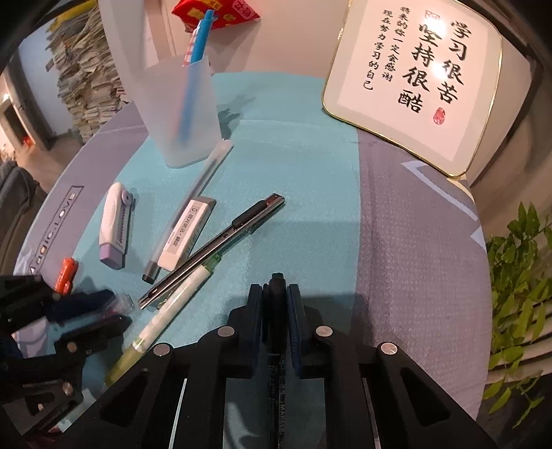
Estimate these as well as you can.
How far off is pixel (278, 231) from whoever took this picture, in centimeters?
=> Its depth is about 15 centimeters.
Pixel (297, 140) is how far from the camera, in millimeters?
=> About 198 millimeters from the camera.
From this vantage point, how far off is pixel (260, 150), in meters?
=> Around 0.19 meters.
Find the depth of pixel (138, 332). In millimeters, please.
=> Roughly 112 millimeters.
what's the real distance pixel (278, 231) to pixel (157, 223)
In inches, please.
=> My estimate is 4 inches.
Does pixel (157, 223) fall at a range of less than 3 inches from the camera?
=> no
